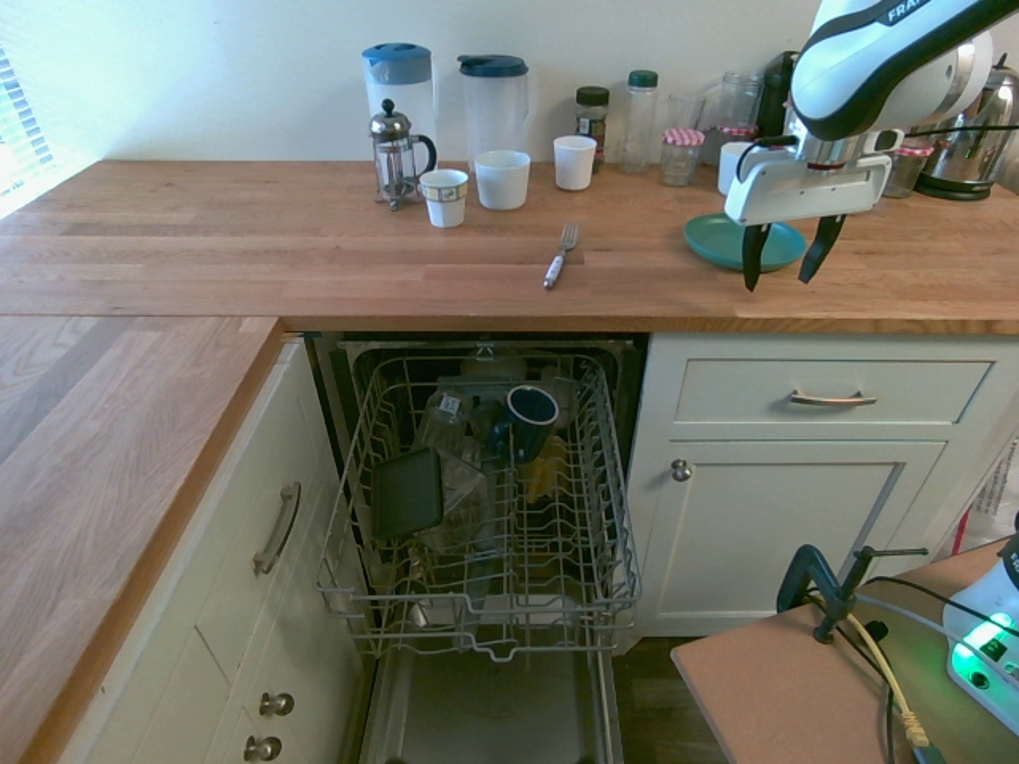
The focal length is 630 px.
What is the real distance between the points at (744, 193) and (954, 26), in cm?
25.8
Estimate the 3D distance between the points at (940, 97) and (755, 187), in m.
0.18
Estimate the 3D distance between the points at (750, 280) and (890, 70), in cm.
31.6
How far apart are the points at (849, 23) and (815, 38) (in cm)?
3.1
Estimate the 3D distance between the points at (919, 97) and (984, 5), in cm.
11.2
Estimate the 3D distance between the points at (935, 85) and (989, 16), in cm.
10.7
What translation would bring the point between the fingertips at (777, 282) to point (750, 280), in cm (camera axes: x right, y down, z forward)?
-4.5, 0.2, -2.5
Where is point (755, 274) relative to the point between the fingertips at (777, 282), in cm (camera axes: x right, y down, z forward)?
-4.2, -0.5, -3.3
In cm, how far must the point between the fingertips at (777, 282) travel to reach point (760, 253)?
7.2
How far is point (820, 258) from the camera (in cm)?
80.5
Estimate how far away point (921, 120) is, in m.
0.58
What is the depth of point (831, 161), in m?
0.69
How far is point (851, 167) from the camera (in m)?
0.72
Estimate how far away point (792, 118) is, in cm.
69.3
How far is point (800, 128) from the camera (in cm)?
68.5
